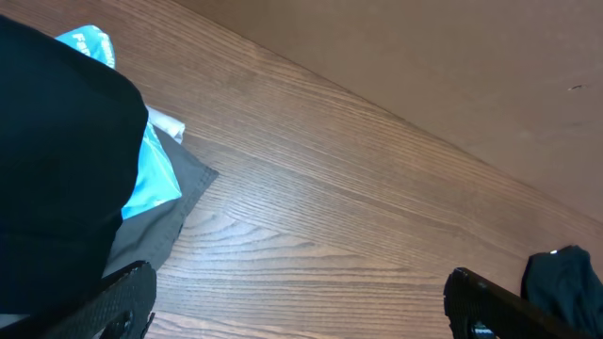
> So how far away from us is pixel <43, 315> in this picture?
Approximately 6.0 cm.
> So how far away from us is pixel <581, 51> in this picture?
Approximately 31.4 cm.
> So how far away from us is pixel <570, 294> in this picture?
Approximately 69.9 cm.
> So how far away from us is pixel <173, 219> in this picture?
Approximately 31.6 cm.
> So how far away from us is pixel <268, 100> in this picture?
Approximately 44.7 cm.
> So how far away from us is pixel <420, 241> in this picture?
Approximately 53.6 cm.
